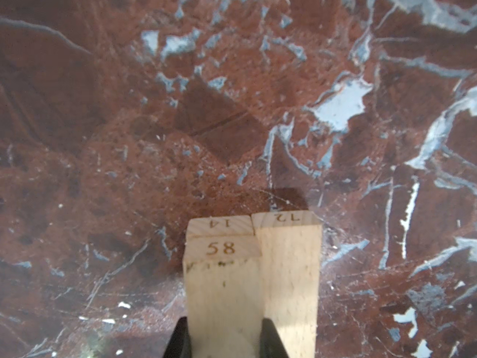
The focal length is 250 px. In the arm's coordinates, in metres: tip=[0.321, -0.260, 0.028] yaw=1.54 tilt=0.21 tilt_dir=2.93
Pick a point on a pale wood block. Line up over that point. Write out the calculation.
Pale wood block: at (221, 260)
Going straight down, the gripper lands at: (231, 336)
Error right in the picture ≈ -0.003 m
Error up in the picture ≈ 0.036 m
Picture right, in the arm's axes = (cos(yaw), sin(yaw)) = (cos(1.54), sin(1.54)) = (0.031, 1.000)
Picture up, in the arm's axes = (-sin(yaw), cos(yaw)) = (-1.000, 0.031)
Move = error right * picture right + error up * picture up = -0.003 * (0.031, 1.000) + 0.036 * (-1.000, 0.031) = (-0.036, -0.002) m
Goal = tip + move = (0.321, -0.260) + (-0.036, -0.002) = (0.285, -0.262) m
Distance to move = sqrt((-0.036)^2 + (-0.002)^2) = 0.036 m
Already lined up (within 0.02 m)? 0.036 >= 0.02, so no
